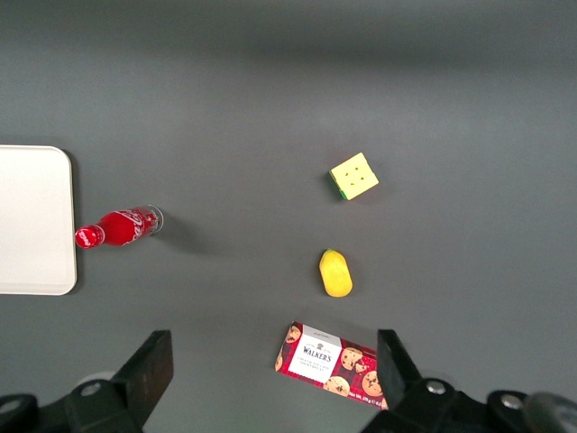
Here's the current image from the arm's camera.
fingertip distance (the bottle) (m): 0.414
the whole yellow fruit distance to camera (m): 0.583
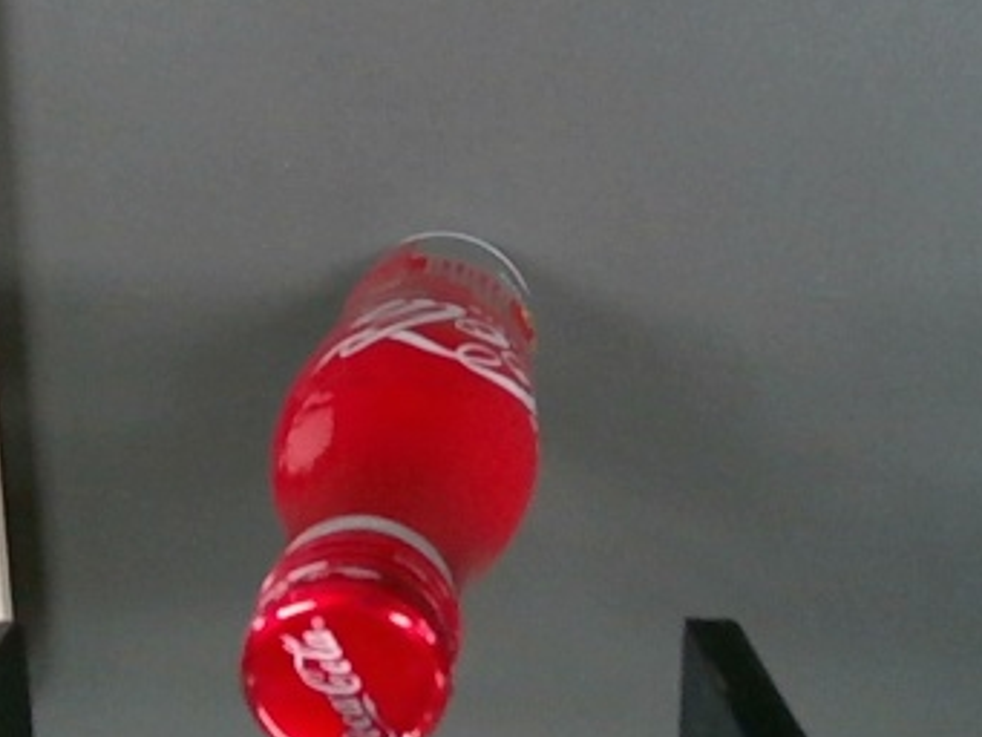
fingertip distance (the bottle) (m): 0.038
